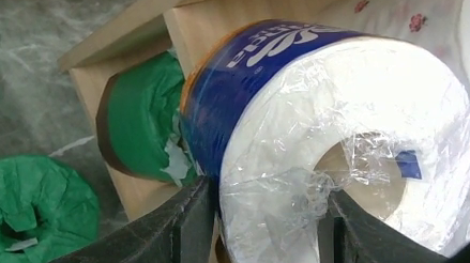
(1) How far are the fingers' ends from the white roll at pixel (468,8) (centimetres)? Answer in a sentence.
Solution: The straight-line distance between the gripper tips and the white roll at pixel (468,8) is 13.0 centimetres.
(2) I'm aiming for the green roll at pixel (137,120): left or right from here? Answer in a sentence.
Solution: Measured against the claw, the green roll at pixel (137,120) lies left.
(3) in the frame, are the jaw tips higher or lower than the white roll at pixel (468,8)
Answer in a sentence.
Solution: In the frame, the jaw tips appear lower than the white roll at pixel (468,8).
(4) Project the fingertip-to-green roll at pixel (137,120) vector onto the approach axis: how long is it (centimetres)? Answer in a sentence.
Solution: Measured along the approach axis, the fingertips are short of the green roll at pixel (137,120) by 13.0 centimetres.
